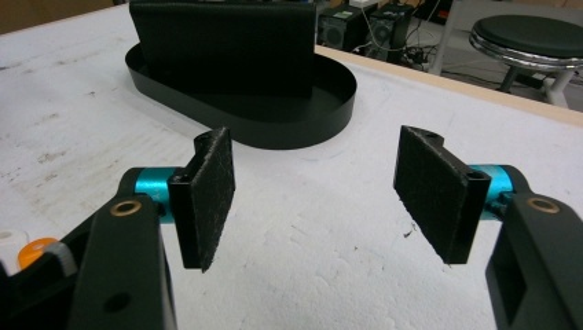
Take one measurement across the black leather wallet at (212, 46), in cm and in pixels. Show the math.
Physical size ≈ 18.3 cm
Edge pixels: (140, 44), (312, 50)
Size in the image = √((312 - 140)² + (50 - 44)²) = 172 px
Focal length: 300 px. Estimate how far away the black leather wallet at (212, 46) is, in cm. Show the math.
Depth = focal length × physical size / size in the image = 300 × 18.3 / 172 = 31.9 cm
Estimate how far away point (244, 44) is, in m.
0.308
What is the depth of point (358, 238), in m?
0.204
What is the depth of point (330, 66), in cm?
34.7
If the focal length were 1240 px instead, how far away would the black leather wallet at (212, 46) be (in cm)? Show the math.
Depth = focal length × physical size / size in the image = 1240 × 18.3 / 172 = 131.9 cm
